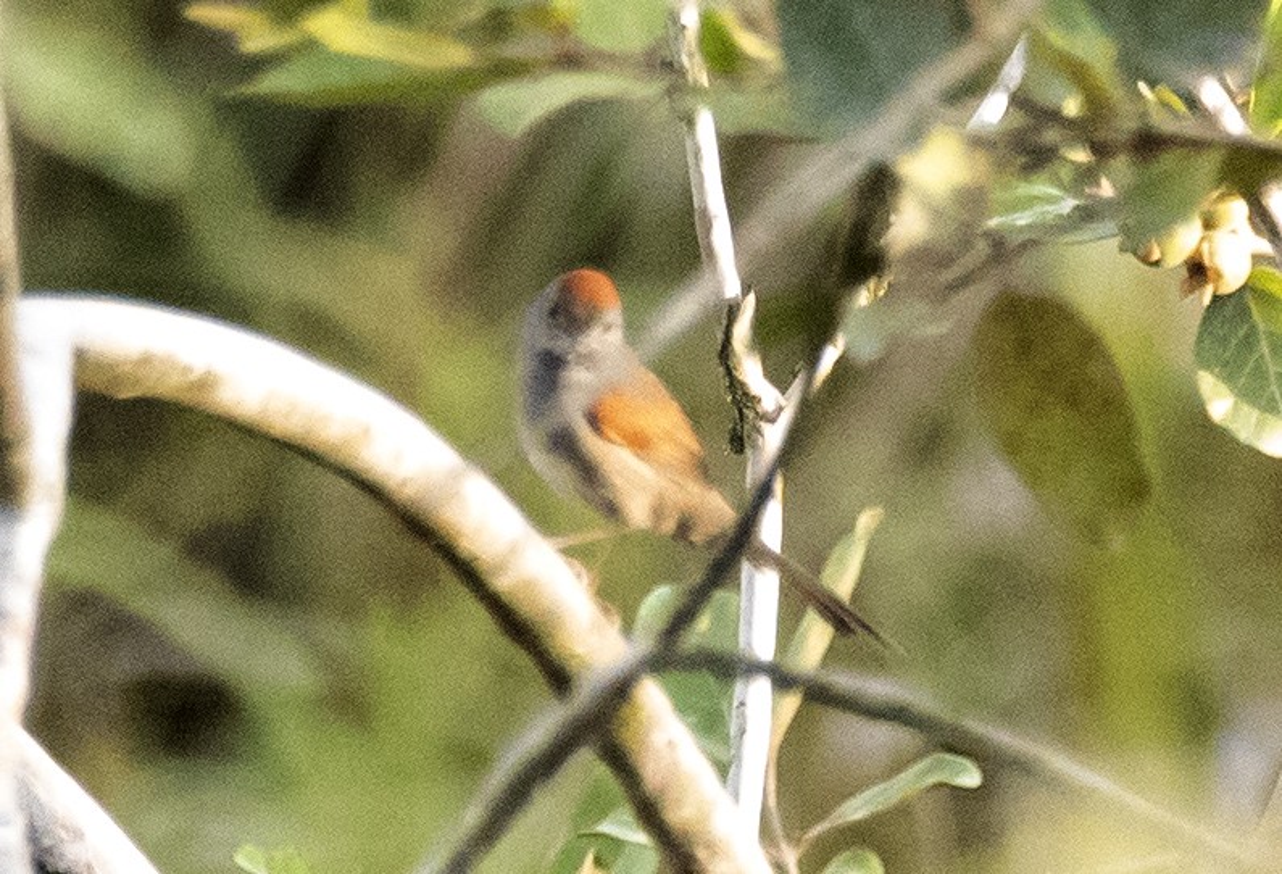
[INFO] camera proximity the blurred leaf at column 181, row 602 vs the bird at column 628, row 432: The bird.
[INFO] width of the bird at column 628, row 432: 3.8 cm.
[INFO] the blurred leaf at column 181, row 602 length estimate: 10.4 cm.
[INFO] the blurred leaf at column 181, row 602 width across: 2.6 cm.
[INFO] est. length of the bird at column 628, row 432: 12.4 cm.
